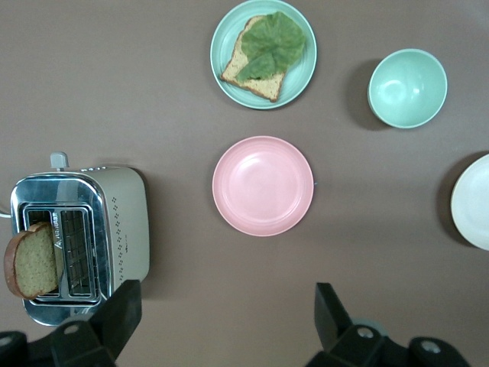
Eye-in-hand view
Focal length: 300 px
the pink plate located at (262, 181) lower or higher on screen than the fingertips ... Higher
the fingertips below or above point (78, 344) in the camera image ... Above
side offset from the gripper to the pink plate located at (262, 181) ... Right 4 cm
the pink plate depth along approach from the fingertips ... 44 cm
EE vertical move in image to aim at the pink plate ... Up
